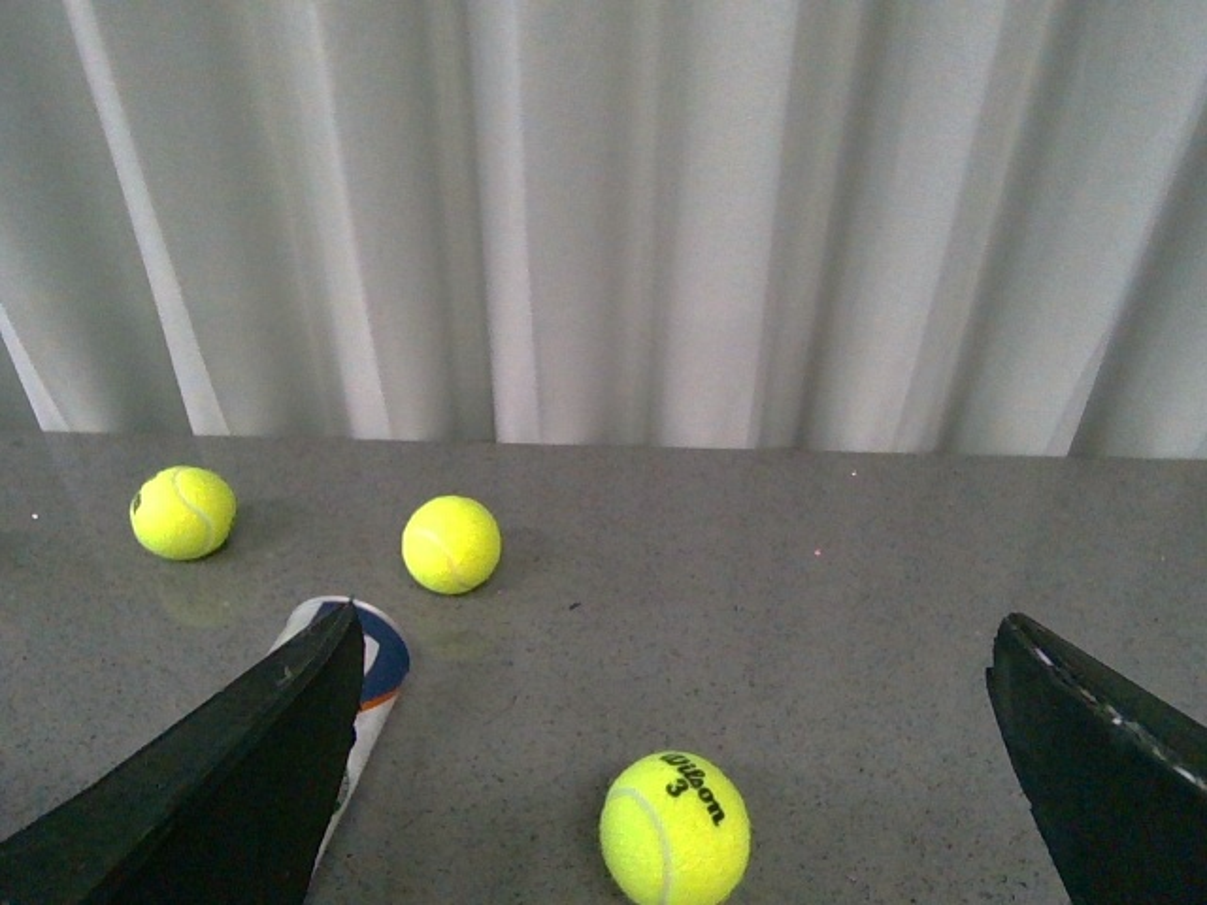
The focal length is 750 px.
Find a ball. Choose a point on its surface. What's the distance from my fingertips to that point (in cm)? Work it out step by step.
Where the fingertips would meet: at (663, 630), depth ~ 10.0 cm
Ball: at (672, 826), depth ~ 32.1 cm
Ahead = object depth - fingertip depth = 32.1 - 10.0 = 22.1 cm
Right of the fingertips ~ 2.1 cm
Down from the fingertips ~ 13.4 cm
Straight-line distance = sqrt(ahead**2 + right**2 + down**2) = sqrt(22.1**2 + 2.1**2 + 13.4**2) = 25.9 cm
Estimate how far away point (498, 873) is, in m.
0.356
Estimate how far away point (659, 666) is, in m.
0.474
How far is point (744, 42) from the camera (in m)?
0.541
